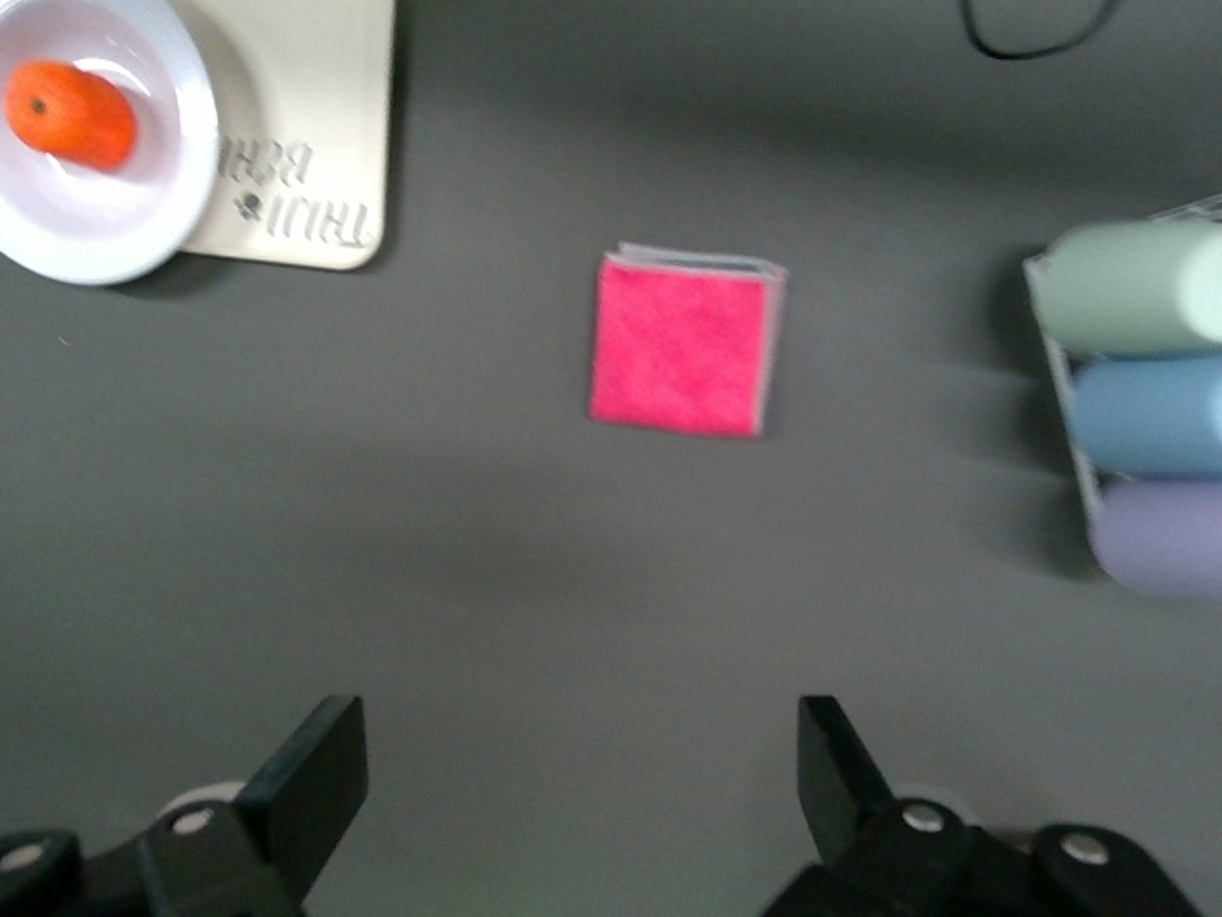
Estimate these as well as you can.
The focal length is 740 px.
0.2 m wide hole, the pink cloth pass or not
Reply YES or NO.
Answer:
YES
Distance of the plate from the lens (meters)? A rough figure will do. Reply in plain English.
Answer:
The estimated depth of the plate from the camera is 0.55 m.
How far away from the viewer does the pink cloth sit (meters)? A rough figure will do. Reply in plain English.
Answer:
From where the picture was taken, the pink cloth is about 0.51 m away.
